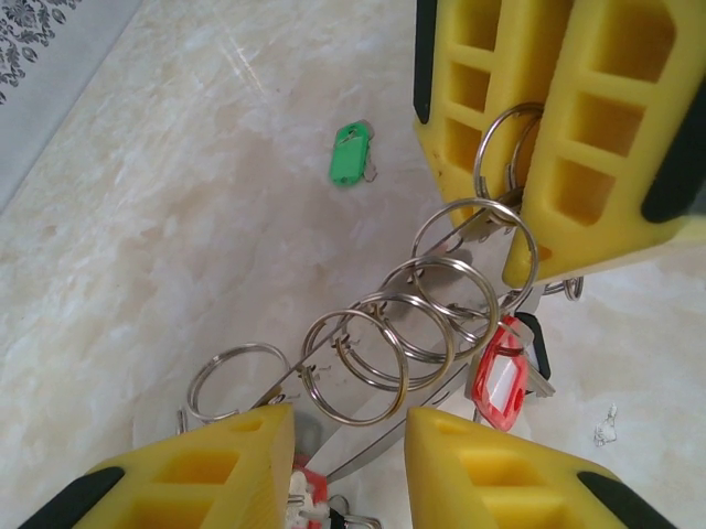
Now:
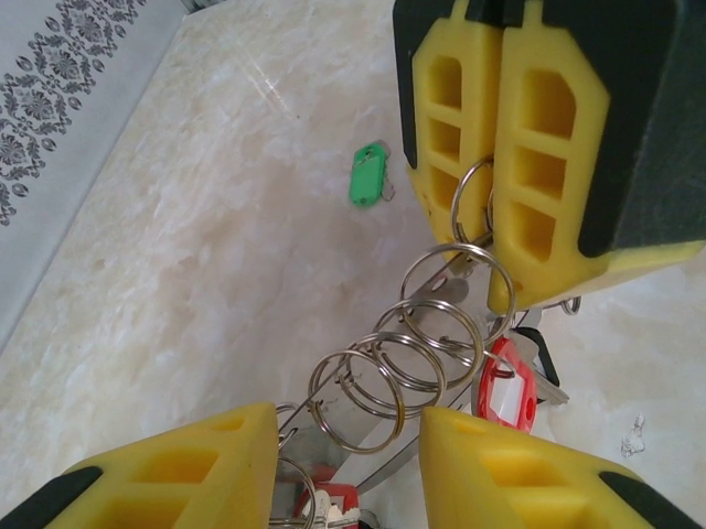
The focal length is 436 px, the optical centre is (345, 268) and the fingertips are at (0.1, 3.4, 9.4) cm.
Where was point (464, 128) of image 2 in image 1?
[496, 71]
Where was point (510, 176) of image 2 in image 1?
[561, 128]
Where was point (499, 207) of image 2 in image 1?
[538, 163]
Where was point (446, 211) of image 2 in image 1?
[461, 169]
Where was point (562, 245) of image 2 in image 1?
[618, 207]
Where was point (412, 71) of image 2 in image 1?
[436, 9]
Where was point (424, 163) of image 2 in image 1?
[438, 116]
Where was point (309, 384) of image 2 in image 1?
[302, 346]
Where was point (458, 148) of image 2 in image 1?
[484, 96]
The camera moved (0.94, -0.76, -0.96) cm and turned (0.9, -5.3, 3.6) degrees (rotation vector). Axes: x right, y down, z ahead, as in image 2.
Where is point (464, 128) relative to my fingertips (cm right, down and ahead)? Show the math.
In image 1: (496, 71)
Lens distortion: small
Without the rotation = (496, 71) rotated by (-0.9, 5.3, -3.6) degrees = (528, 62)
Shift in y = 62 - 128 = -66 px
Pixels from centre = 62 - 268 = -206 px
Depth = (focal length * move down - pixels from centre * move ahead) / shift = (436 * (-0.76) - (-206) * (-0.96)) / (-66) = (-331.36 - 197.76) / (-66) = -529.12 / (-66) = 8.0 cm
Right of the camera = (x - centre x) * depth / focal length = (464 - 345) * 8.0 / 436 = 2.2 cm
Down from the camera = (y - centre y) * depth / focal length = (128 - 268) * 8.0 / 436 = -2.6 cm
From the fingertips = (right, down, depth) - fingertips = (2.2, -2.6, 8.0) - (0.1, 3.4, 9.4) = (2.1, -6.0, -1.4) cm
Would the fingertips close on that exact spot? no
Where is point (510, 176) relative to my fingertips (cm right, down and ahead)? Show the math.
In image 1: (561, 128)
Lens distortion: small
Without the rotation = (561, 128) rotated by (-0.9, 5.3, -3.6) degrees = (603, 113)
Shift in x = 603 - 510 = 93 px
Pixels from centre = 603 - 345 = 258 px
Depth = (focal length * move right - pixels from centre * move ahead) / shift = (436 * 0.94 - 258 * (-0.96)) / 93 = (409.84 - (-247.68)) / 93 = 657.52 / 93 = 7.1 cm
Right of the camera = (x - centre x) * depth / focal length = (510 - 345) * 7.1 / 436 = 2.7 cm
Down from the camera = (y - centre y) * depth / focal length = (176 - 268) * 7.1 / 436 = -1.5 cm
From the fingertips = (right, down, depth) - fingertips = (2.7, -1.5, 7.1) - (0.1, 3.4, 9.4) = (2.6, -4.9, -2.3) cm
Would the fingertips close on that exact spot? no
